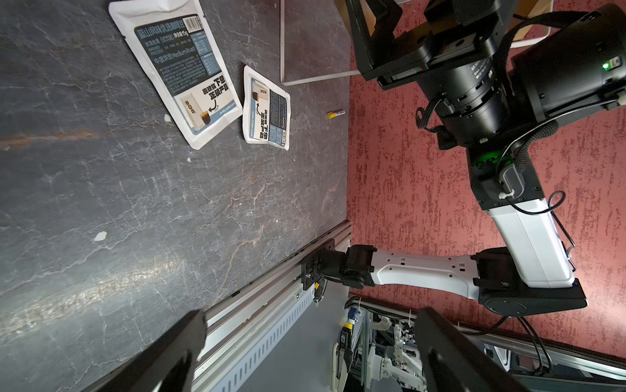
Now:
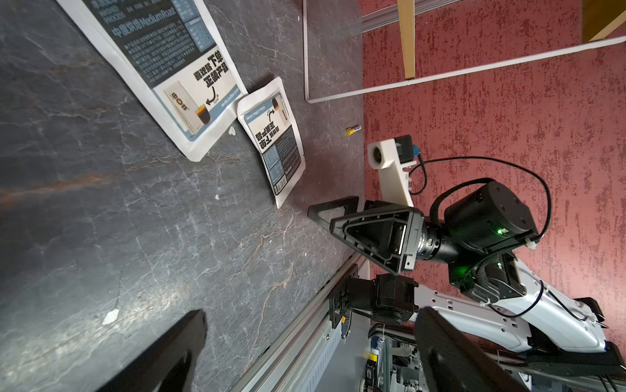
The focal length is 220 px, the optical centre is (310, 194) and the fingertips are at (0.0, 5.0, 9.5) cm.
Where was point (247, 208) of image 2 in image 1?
[218, 172]
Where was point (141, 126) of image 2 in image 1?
[122, 96]
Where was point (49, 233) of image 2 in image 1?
[55, 168]
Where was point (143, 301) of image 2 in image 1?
[125, 230]
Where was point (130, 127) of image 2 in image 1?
[114, 97]
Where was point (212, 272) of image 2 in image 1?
[184, 219]
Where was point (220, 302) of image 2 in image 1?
[191, 245]
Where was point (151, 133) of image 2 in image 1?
[131, 103]
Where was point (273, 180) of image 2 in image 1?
[243, 151]
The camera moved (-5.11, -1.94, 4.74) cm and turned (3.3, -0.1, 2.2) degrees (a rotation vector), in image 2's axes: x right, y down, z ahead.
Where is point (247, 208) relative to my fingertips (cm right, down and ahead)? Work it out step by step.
Match in image 1: (218, 172)
Lens distortion: small
Corrected for the turn = (218, 172) rotated by (-3.3, 0.1, -2.2) degrees = (218, 188)
Parallax in x = 218 - 247 = -29 px
Pixels from centre = 218 - 310 = -92 px
Depth = (focal length * move right - pixels from centre * move ahead) / parallax = (220 * (-5.11) - (-92) * 4.74) / (-29) = (-1124.2 - (-436.08)) / (-29) = -688.12 / (-29) = 23.7 cm
Right of the camera = (x - centre x) * depth / focal length = (247 - 310) * 23.7 / 220 = -6.8 cm
Down from the camera = (y - centre y) * depth / focal length = (208 - 194) * 23.7 / 220 = 1.5 cm
Offset = (right, down, depth) - fingertips = (-6.8, 1.5, 23.7) - (0.0, 5.0, 9.5) = (-6.8, -3.5, 14.2) cm
Would closing now pinch that exact spot? no
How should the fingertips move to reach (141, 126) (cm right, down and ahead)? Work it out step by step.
Match in image 1: (122, 96)
Lens distortion: small
Corrected for the turn = (122, 96) rotated by (-3.3, 0.1, -2.2) degrees = (124, 118)
Parallax in x = 124 - 141 = -17 px
Pixels from centre = 124 - 310 = -186 px
Depth = (focal length * move right - pixels from centre * move ahead) / parallax = (220 * (-5.11) - (-186) * 4.74) / (-17) = (-1124.2 - (-881.64)) / (-17) = -242.56 / (-17) = 14.3 cm
Right of the camera: about -11.0 cm
Down from the camera: about -4.2 cm
Offset = (right, down, depth) - fingertips = (-11.0, -4.2, 14.3) - (0.0, 5.0, 9.5) = (-11.0, -9.2, 4.8) cm
Would closing now pinch that exact spot? no
